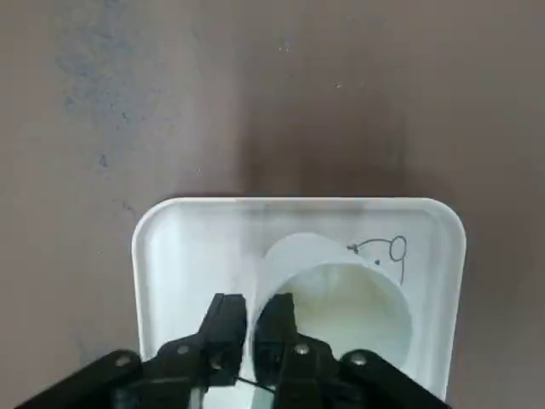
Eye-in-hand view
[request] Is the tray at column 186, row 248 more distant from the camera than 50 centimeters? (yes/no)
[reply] No.
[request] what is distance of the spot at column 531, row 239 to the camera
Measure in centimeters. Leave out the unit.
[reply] 23.4
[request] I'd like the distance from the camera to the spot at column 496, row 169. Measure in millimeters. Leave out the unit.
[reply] 223
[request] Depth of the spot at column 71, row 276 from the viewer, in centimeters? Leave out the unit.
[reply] 22.3
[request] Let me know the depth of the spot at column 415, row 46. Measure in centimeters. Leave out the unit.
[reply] 20.4
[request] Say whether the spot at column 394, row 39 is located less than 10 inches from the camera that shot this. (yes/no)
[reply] Yes.
